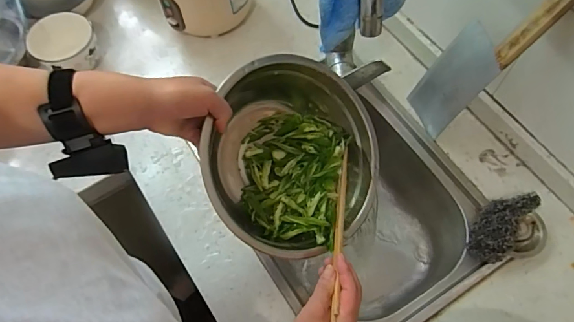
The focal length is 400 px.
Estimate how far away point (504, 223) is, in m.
0.56
